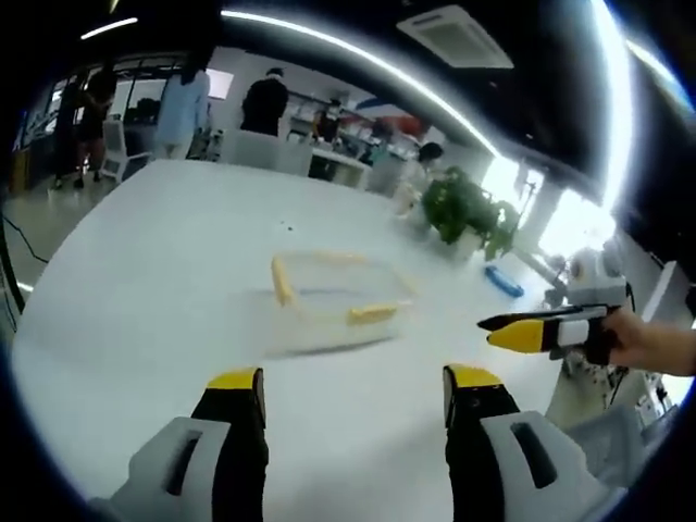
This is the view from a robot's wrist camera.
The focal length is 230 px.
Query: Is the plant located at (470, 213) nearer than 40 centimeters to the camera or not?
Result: No
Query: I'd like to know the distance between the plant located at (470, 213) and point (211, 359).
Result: About 74.3 centimeters
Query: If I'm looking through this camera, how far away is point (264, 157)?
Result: About 90.1 centimeters
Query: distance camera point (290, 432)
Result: About 15.4 centimeters
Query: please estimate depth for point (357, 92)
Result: About 395.2 centimeters
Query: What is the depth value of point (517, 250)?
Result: About 384.9 centimeters
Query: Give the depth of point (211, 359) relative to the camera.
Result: About 18.1 centimeters
